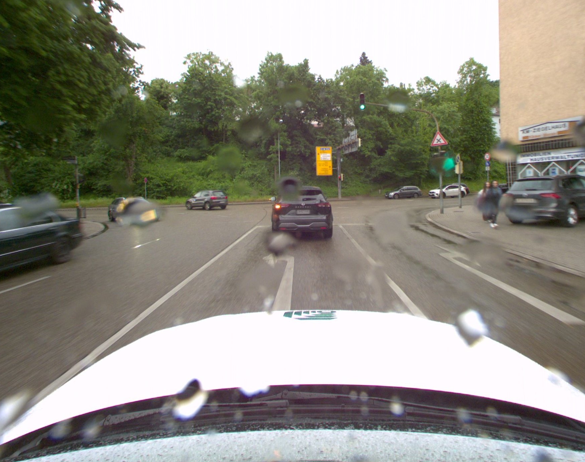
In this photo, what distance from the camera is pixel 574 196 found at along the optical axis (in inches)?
375

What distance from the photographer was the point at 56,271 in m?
7.22

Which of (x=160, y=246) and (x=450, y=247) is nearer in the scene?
(x=450, y=247)

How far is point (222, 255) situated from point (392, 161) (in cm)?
3909

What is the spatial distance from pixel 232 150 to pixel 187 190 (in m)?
13.0

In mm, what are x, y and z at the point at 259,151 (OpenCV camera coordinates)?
(-5610, -13494, 53907)

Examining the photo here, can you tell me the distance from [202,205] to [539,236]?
78.1 feet

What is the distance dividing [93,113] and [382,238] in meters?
10.6

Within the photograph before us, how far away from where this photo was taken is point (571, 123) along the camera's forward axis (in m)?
12.2

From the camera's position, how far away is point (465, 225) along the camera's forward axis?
37.2 feet

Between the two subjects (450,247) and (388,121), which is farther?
(388,121)

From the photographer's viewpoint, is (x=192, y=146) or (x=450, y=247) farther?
(x=192, y=146)

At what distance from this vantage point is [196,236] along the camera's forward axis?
38.6 feet

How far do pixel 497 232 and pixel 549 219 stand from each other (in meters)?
1.70

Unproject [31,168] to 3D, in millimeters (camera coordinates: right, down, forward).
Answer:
(-32405, -7812, 40765)

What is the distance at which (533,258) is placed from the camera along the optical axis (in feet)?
21.8

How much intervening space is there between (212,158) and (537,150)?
37.6m

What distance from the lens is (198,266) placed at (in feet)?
22.4

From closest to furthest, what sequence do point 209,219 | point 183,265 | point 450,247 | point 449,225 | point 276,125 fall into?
point 183,265 → point 450,247 → point 449,225 → point 209,219 → point 276,125

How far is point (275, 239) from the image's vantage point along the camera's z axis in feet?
29.3

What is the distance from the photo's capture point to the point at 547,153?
44.8ft

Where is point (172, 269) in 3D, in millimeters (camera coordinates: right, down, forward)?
(-2377, 717, 6660)

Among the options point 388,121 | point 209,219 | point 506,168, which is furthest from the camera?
point 388,121
